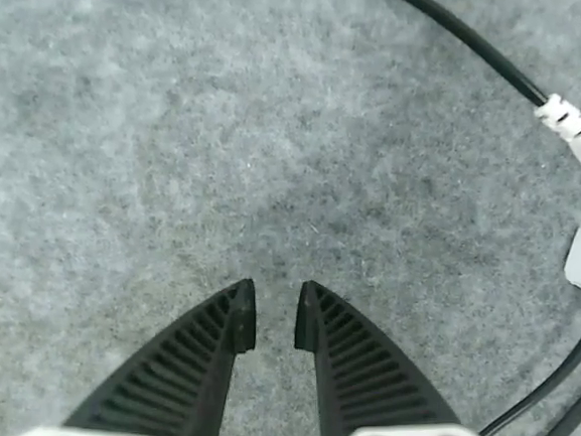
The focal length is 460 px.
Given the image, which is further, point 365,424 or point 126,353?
point 126,353

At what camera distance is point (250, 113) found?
0.485 feet

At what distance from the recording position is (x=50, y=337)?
14.1 centimetres

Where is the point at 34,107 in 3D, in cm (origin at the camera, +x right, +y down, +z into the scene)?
(-7.8, -3.4, 13.8)

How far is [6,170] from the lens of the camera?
138 mm

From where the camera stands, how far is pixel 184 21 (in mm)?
144

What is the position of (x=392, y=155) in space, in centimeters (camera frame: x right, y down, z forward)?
(3.4, -2.1, 15.5)

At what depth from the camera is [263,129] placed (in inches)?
5.86

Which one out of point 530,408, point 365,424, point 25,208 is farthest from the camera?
point 530,408

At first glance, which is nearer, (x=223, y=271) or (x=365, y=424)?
(x=365, y=424)

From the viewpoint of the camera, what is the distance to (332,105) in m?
0.152

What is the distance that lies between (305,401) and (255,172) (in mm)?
78

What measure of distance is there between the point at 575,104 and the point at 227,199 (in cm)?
12.5

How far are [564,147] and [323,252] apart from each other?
0.303 ft

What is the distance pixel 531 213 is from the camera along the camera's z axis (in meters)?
0.162

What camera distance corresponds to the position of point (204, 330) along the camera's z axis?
0.109 metres

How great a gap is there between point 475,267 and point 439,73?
0.067m

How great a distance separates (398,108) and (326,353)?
0.294ft

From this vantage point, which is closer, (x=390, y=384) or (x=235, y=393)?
(x=390, y=384)

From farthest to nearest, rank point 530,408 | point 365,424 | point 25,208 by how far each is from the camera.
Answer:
point 530,408 > point 25,208 > point 365,424

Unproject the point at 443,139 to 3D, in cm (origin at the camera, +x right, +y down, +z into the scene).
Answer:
(5.2, -2.7, 15.7)

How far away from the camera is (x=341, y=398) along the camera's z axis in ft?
0.296

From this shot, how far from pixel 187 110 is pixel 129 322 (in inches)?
2.76
